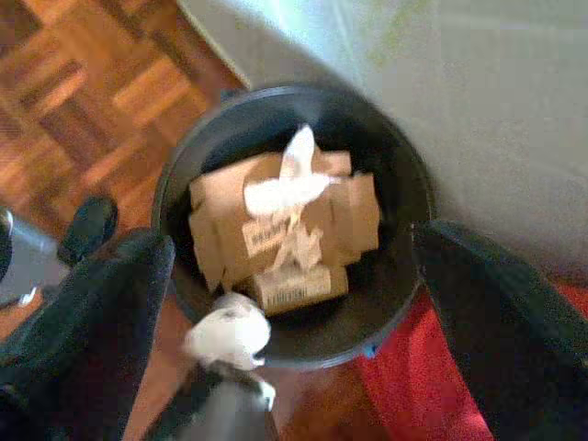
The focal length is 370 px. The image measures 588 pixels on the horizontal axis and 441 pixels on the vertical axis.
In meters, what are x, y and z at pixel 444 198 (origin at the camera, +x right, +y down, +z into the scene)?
(0.164, -0.020, 0.406)

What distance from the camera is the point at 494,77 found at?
0.233 meters

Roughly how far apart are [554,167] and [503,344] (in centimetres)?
23.6

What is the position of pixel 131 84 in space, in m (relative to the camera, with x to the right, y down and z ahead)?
(-0.290, -0.235, 0.660)

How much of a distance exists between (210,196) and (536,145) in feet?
1.136

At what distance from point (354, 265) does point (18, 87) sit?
2.122ft

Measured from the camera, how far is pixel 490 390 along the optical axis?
0.074 meters

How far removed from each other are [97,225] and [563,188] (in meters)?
0.624

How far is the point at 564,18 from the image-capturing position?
17.6 cm

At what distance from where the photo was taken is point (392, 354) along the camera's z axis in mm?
449

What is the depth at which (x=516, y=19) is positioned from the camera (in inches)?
7.65

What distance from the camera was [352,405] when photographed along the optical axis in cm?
64.1

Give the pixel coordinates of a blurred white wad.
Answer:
(229,333)

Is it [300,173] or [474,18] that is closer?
[474,18]

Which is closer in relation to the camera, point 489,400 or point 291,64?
point 489,400

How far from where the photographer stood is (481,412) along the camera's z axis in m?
0.077

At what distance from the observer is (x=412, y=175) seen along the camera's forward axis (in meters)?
0.395

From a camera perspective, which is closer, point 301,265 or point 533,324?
point 533,324
